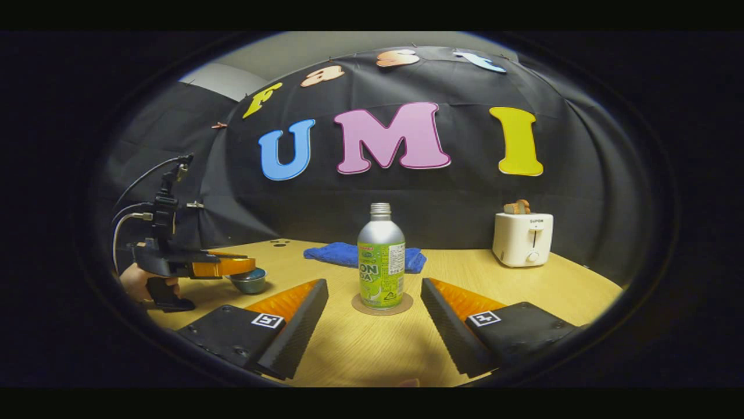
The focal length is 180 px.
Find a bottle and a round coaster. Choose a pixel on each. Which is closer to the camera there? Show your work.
Bottle: at (381, 240), depth ≈ 21.2 cm
Round coaster: at (407, 303), depth ≈ 24.7 cm
Comparison: 21.2 < 24.7
Answer: bottle
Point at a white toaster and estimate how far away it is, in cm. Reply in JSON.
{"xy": [515, 246], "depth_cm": 31.9}
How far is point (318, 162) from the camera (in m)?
0.56
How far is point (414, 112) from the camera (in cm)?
42.5
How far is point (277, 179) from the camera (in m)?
0.62
